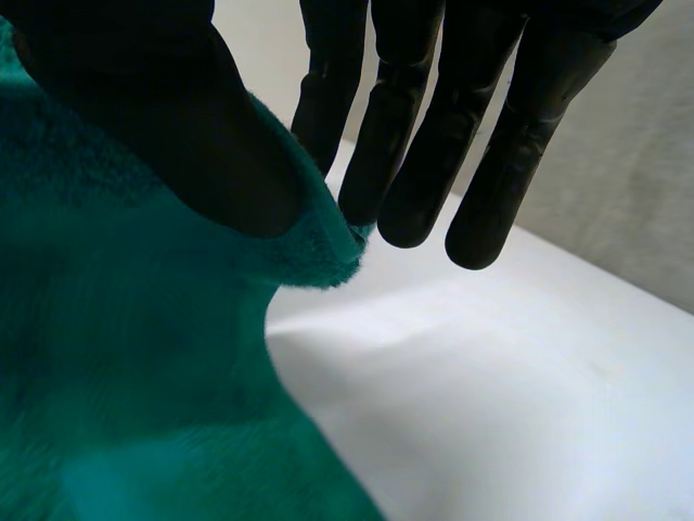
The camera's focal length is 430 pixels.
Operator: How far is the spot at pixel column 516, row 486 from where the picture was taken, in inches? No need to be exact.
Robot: 8 inches
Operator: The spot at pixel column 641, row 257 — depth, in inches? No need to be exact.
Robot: 20 inches
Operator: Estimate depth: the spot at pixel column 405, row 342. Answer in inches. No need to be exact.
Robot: 12 inches
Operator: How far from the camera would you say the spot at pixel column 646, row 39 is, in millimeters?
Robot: 478 millimeters
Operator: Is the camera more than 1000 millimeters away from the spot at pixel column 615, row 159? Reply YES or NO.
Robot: NO
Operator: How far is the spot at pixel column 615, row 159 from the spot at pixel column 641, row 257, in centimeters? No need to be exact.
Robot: 12 centimeters
